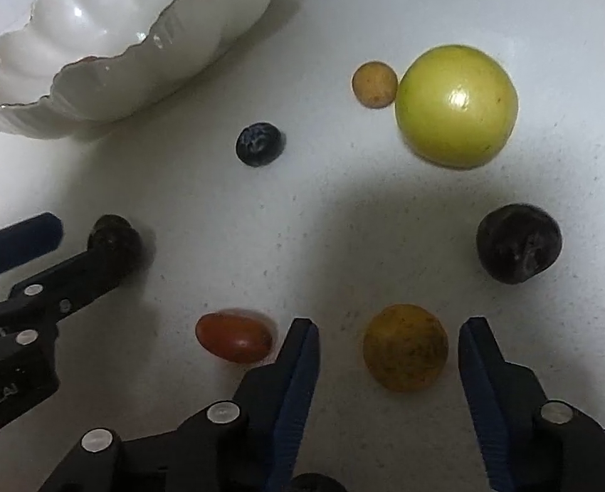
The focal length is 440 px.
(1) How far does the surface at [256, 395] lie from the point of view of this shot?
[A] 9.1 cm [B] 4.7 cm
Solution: [A] 9.1 cm
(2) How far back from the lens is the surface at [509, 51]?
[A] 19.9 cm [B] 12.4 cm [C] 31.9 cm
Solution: [A] 19.9 cm
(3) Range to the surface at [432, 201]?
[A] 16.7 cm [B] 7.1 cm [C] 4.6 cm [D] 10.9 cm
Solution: [A] 16.7 cm
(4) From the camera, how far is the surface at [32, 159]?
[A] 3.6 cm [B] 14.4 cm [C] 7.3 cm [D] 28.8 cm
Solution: [D] 28.8 cm
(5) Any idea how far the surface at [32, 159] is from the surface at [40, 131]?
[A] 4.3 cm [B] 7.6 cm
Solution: [B] 7.6 cm
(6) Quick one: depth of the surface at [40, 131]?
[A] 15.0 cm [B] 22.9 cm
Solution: [B] 22.9 cm
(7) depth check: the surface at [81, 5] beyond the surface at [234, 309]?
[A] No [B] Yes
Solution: [B] Yes
